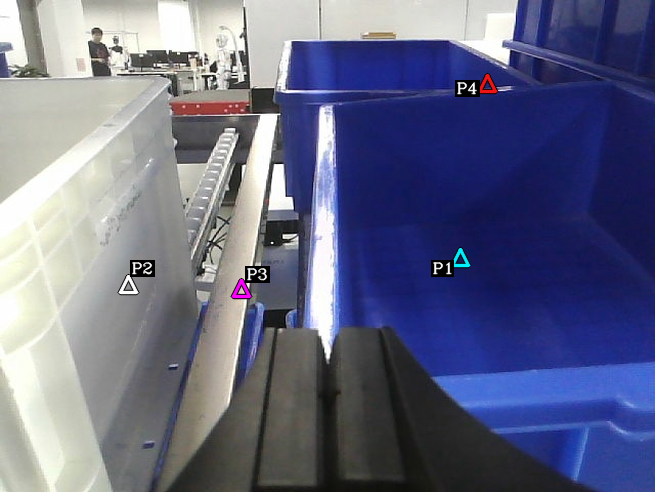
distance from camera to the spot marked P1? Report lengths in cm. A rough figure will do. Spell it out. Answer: Fifty-seven centimetres
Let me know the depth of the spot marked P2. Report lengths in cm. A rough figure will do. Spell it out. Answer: Thirty-three centimetres
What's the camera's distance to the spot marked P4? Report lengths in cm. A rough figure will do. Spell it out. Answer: Eighty-three centimetres
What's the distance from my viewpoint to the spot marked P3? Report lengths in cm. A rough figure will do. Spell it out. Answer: Forty-nine centimetres
